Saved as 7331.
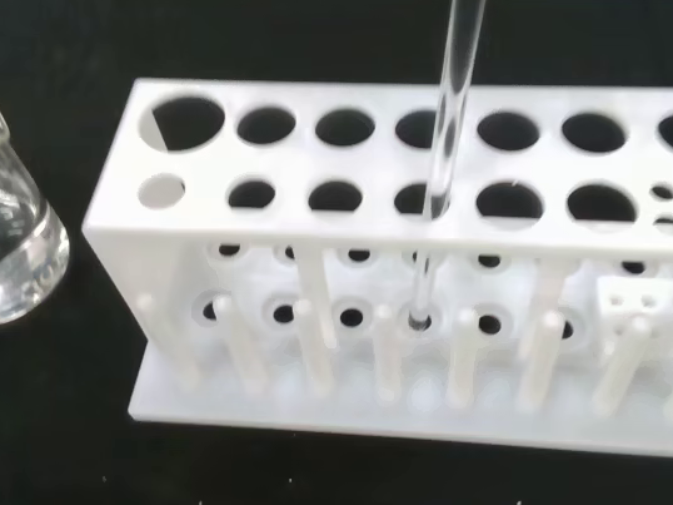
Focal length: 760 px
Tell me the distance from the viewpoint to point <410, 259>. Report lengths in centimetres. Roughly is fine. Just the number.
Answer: 33
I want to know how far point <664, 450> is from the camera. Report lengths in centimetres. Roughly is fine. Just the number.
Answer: 28
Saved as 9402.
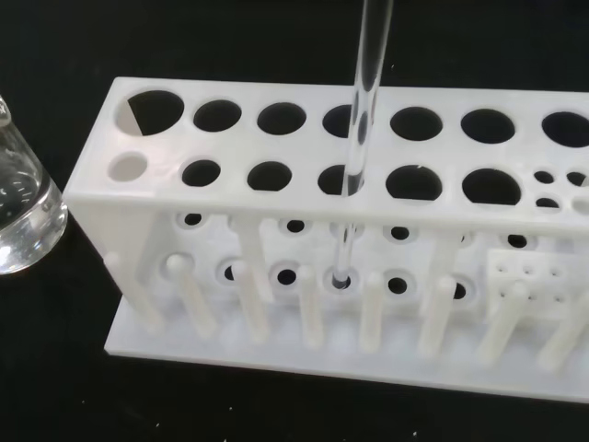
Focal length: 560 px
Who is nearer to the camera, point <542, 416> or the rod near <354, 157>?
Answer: rod near <354, 157>
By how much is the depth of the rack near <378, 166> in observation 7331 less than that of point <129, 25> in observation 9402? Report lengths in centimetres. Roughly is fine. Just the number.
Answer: 17
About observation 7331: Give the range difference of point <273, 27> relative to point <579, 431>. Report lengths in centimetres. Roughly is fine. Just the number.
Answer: 15
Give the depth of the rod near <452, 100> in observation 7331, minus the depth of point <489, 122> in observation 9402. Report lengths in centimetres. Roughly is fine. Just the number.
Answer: -3
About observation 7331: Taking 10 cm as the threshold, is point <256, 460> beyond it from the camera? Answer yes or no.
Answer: Yes.
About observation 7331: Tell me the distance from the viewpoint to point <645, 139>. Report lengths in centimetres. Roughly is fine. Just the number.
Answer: 25
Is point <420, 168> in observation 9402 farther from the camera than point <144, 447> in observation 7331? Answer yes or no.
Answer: No.
